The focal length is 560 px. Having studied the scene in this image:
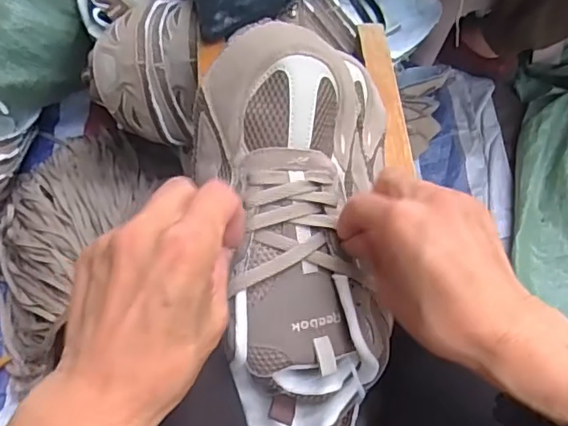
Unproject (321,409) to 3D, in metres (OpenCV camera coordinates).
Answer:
(0.026, 0.132, 0.378)

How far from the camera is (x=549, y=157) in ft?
2.89

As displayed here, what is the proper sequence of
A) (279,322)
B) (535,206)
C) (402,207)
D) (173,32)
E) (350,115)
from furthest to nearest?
(535,206), (173,32), (350,115), (279,322), (402,207)

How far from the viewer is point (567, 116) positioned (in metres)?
0.90

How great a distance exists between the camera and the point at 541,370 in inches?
9.47

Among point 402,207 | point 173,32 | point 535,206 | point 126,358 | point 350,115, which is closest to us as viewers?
point 126,358

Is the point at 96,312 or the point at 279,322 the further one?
the point at 279,322

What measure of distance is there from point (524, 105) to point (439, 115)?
155 mm

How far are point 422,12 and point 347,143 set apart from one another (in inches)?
22.57

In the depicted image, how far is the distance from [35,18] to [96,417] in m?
0.80

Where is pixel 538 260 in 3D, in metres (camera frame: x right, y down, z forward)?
(0.393, 0.073, 0.828)

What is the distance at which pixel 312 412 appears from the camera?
378mm

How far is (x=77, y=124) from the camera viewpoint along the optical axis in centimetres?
104.0

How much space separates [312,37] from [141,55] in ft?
1.34

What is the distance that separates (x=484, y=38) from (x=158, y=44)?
0.56m

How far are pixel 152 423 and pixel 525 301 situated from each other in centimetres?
17.9

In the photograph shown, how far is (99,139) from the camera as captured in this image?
93.0cm

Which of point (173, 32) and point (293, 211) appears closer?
point (293, 211)

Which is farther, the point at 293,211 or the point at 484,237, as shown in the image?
the point at 293,211

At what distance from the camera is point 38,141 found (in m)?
1.00

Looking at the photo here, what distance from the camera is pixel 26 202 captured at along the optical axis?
0.86 metres

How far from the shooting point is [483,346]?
0.827 ft

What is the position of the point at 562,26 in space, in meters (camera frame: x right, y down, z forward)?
(0.422, -0.283, 0.811)
